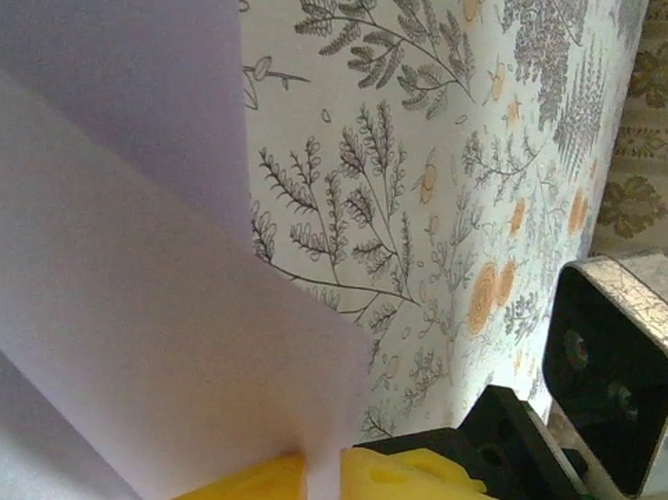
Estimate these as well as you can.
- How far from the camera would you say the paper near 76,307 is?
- 7.8 centimeters.
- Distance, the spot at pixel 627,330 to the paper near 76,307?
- 10.2 centimeters.
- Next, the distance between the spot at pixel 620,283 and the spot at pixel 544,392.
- 45.8 centimeters.
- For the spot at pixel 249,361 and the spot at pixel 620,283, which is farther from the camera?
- The spot at pixel 620,283.
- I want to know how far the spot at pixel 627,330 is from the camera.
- 10.9 centimeters.
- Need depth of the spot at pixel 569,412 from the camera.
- 13.6 centimeters.
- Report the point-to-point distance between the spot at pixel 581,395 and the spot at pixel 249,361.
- 8.6 centimeters.
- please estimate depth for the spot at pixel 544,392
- 53.0 centimeters.
